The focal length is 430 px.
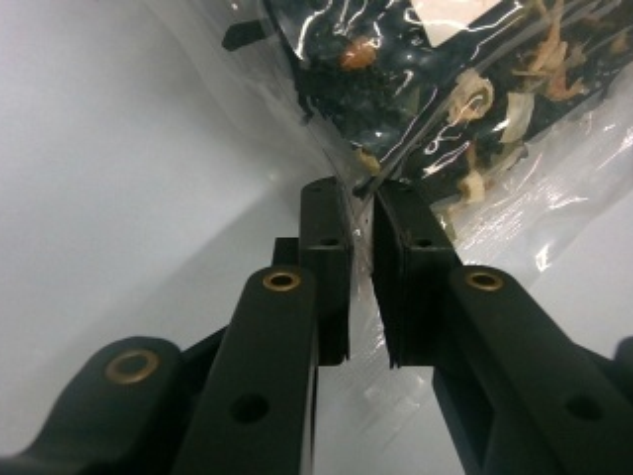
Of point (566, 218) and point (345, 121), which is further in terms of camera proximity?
point (566, 218)

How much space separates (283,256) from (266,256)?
0.068 ft

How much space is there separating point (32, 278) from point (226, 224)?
0.042 meters

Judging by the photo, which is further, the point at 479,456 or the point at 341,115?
the point at 341,115

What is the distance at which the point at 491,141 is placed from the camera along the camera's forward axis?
99mm

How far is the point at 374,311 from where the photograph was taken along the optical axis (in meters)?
0.099

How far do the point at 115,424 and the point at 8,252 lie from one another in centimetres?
6.2

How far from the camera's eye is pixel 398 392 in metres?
0.110

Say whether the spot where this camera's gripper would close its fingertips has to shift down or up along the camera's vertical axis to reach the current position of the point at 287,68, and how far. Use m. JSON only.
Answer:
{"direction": "up", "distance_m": 0.030}

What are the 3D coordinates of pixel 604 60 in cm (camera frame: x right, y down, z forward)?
(7.8, -4.8, 11.4)

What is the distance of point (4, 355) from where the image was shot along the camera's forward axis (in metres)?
0.089

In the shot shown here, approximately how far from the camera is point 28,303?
0.091 meters

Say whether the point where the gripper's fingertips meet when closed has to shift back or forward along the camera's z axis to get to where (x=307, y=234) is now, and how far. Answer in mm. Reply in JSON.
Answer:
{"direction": "back", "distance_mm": 27}

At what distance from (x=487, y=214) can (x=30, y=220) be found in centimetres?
10.7

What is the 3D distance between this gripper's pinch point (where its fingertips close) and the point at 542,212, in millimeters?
57

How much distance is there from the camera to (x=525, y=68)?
100 mm

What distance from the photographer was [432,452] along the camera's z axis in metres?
0.110

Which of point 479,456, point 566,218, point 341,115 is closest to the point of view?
point 479,456

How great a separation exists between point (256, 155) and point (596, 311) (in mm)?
115

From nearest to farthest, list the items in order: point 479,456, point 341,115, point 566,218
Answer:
point 479,456 < point 341,115 < point 566,218

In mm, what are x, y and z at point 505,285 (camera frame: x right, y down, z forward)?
(31, 8, 70)

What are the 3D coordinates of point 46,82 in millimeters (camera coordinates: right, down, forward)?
(-62, -35, 99)

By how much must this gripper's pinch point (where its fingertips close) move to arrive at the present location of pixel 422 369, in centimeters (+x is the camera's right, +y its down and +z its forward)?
(2.0, 3.9, 0.4)

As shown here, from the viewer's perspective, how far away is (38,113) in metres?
0.098

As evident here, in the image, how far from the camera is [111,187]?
9.9 centimetres

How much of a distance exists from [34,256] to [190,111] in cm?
4.8

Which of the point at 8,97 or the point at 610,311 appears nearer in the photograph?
the point at 8,97
